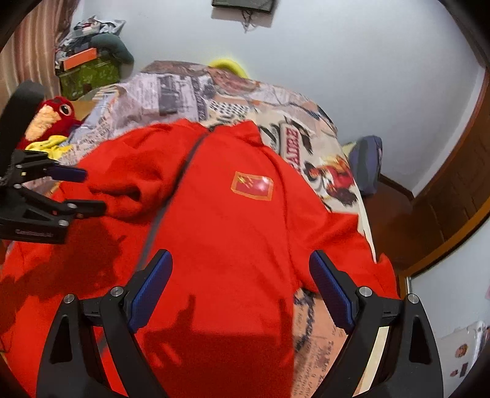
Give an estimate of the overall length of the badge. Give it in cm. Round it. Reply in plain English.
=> My estimate is 6 cm.
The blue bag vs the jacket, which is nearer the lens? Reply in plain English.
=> It looks like the jacket is nearer.
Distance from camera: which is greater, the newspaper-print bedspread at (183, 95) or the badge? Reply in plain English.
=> The newspaper-print bedspread.
